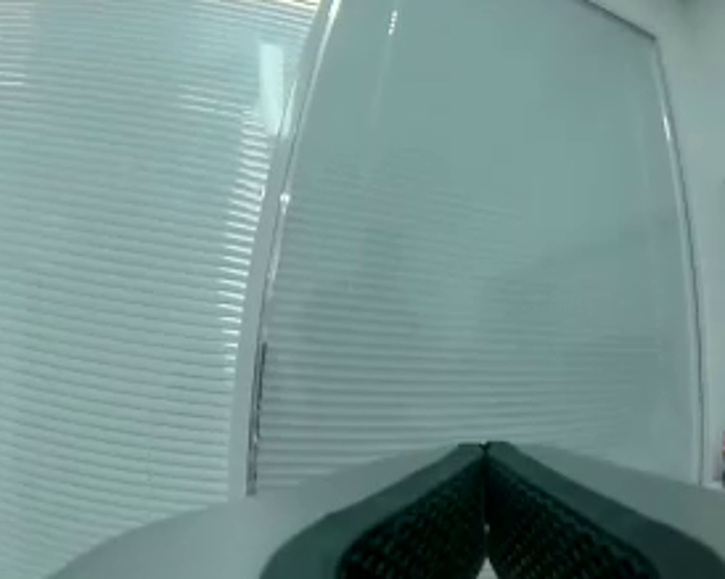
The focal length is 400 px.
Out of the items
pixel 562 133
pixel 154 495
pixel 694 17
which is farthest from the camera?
pixel 694 17

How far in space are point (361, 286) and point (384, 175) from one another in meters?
0.239

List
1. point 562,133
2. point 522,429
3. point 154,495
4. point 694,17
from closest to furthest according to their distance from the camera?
1. point 154,495
2. point 522,429
3. point 562,133
4. point 694,17

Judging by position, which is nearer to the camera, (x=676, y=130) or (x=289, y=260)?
(x=289, y=260)

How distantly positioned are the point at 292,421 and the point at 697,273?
44.58 inches

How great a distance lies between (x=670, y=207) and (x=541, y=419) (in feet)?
2.492

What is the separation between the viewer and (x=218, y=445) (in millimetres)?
697

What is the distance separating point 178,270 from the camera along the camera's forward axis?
73.6 centimetres

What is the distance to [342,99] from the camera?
0.833 meters

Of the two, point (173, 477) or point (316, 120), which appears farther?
point (316, 120)

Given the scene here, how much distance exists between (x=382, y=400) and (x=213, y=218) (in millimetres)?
461

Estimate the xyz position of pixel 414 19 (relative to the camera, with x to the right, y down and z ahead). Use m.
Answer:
(0.096, -0.687, 0.894)

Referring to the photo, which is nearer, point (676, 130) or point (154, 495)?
point (154, 495)

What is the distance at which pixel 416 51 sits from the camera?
34.59 inches

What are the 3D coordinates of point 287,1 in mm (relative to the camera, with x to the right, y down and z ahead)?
(-216, -672, 846)

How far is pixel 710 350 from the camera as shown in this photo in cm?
84.8

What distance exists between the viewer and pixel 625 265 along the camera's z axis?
2.844ft

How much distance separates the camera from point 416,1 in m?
0.904

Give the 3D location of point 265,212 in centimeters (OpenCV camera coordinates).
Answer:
(-18.6, -14.3, 77.4)

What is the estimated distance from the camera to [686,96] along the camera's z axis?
100.9cm

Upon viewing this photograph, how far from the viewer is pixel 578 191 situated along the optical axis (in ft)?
2.891

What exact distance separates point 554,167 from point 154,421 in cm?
101.0

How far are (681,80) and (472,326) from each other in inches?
49.31
